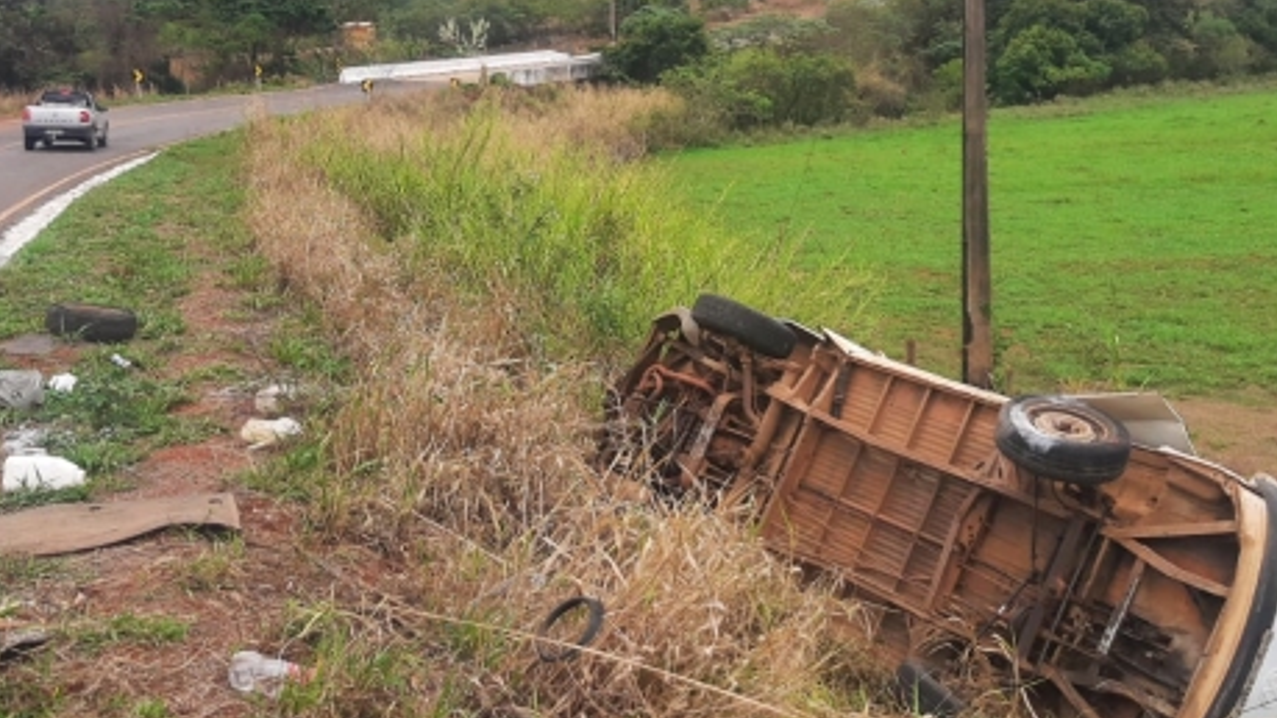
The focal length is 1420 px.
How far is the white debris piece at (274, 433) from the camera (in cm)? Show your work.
Edge pixels: (238, 434), (302, 431)
Real size ~ 31.8 cm
Apparent size = sqrt((302 - 238)**2 + (434 - 431)**2) = 64 px
Depth = focal length * real size / apparent size = 1420 * 31.8 / 64 = 705.6 cm
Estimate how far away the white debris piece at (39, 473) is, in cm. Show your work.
Edge pixels: (1, 477), (86, 473)
Real size ~ 36.9 cm
Apparent size = sqrt((86 - 1)**2 + (477 - 473)**2) = 85 px
Depth = focal length * real size / apparent size = 1420 * 36.9 / 85 = 616.4 cm
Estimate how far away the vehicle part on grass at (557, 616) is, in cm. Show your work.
Edge pixels: (538, 652), (605, 606)
Real size ~ 25.4 cm
Apparent size = sqrt((605 - 538)**2 + (652 - 606)**2) = 81 px
Depth = focal length * real size / apparent size = 1420 * 25.4 / 81 = 445.3 cm
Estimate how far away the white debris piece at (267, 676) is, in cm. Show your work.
Edge pixels: (227, 671), (307, 676)
Real size ~ 24.7 cm
Apparent size = sqrt((307 - 227)**2 + (676 - 671)**2) = 80 px
Depth = focal length * real size / apparent size = 1420 * 24.7 / 80 = 438.4 cm
